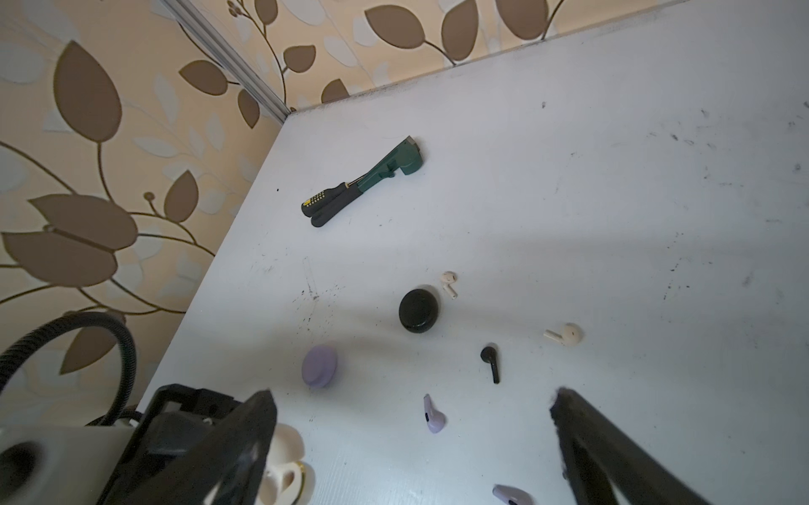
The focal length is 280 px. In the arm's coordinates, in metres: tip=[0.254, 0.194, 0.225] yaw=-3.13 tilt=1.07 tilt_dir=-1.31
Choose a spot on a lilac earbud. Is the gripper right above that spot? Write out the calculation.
Lilac earbud: pixel (436, 419)
Where the gripper would land: (511, 420)
Gap right in the picture ≈ -0.072 m
Gap up in the picture ≈ 0.002 m
Picture right, in the arm's axes = (cos(yaw), sin(yaw)) = (cos(-3.13), sin(-3.13)) = (-1.000, -0.012)
Picture up, in the arm's axes = (-sin(yaw), cos(yaw)) = (0.012, -1.000)
Move = gap right × picture right + gap up × picture up = -0.072 × (-1.000, -0.012) + 0.002 × (0.012, -1.000) = (0.072, -0.001) m
New position = tip + move = (0.254, 0.194) + (0.072, -0.001) = (0.326, 0.193) m
Distance to move = √(0.072² + (-0.001)²) = 0.072 m
Lined up (within 0.02 m)? 0.072 ≥ 0.02, so no
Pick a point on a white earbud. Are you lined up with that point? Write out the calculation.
White earbud: pixel (448, 277)
Where the gripper would land: (511, 420)
Gap right in the picture ≈ -0.047 m
Gap up in the picture ≈ 0.143 m
Picture right, in the arm's axes = (cos(yaw), sin(yaw)) = (cos(-3.13), sin(-3.13)) = (-1.000, -0.012)
Picture up, in the arm's axes = (-sin(yaw), cos(yaw)) = (0.012, -1.000)
Move = gap right × picture right + gap up × picture up = -0.047 × (-1.000, -0.012) + 0.143 × (0.012, -1.000) = (0.049, -0.142) m
New position = tip + move = (0.254, 0.194) + (0.049, -0.142) = (0.303, 0.052) m
Distance to move = √(0.049² + (-0.142)²) = 0.150 m
Lined up (within 0.02 m)? 0.150 ≥ 0.02, so no
